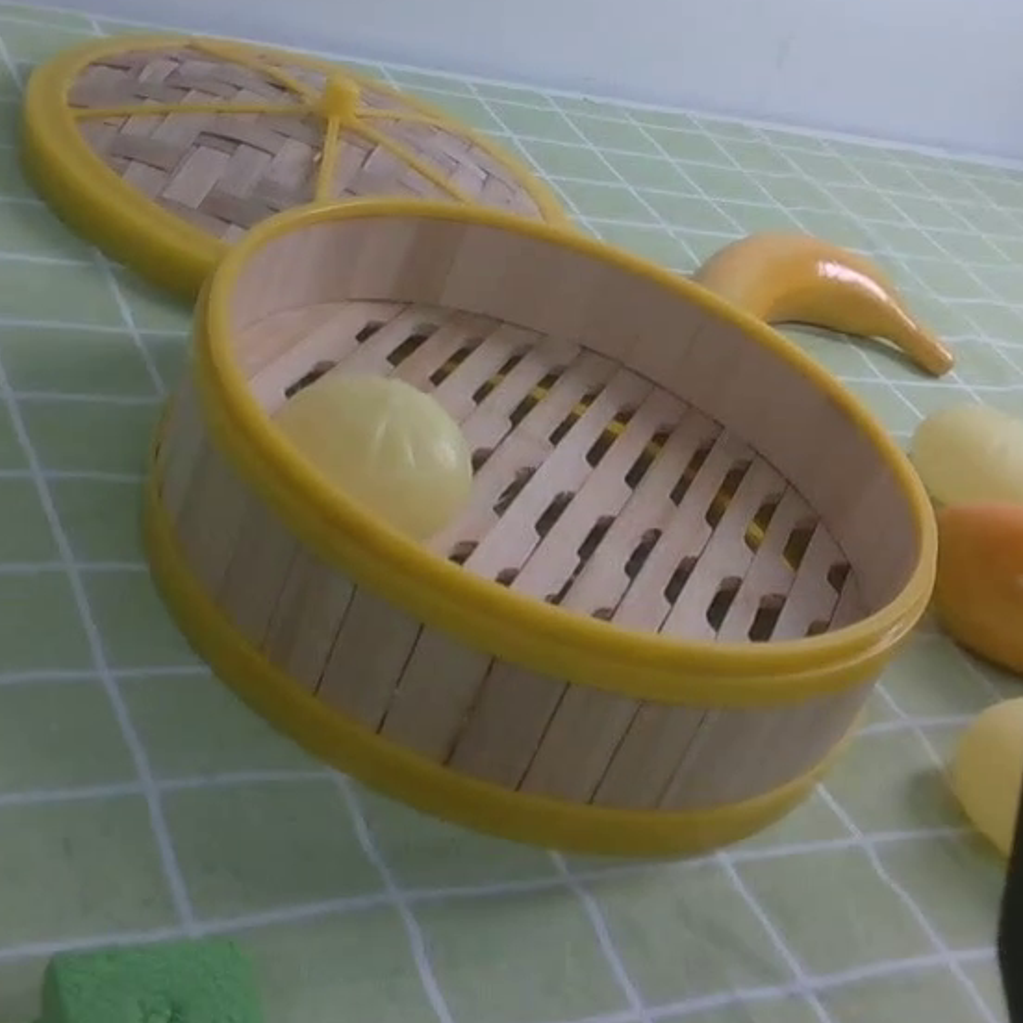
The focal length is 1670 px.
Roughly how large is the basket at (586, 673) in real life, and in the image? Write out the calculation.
Physical size ≈ 19.2 cm
Opposite edges: (179, 386), (876, 679)
Size in the image = √((876 - 179)² + (679 - 386)²) = 756 px
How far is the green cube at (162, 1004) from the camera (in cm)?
28.5
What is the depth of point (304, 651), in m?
0.395
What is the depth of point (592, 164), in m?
0.820
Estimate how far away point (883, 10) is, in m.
0.955
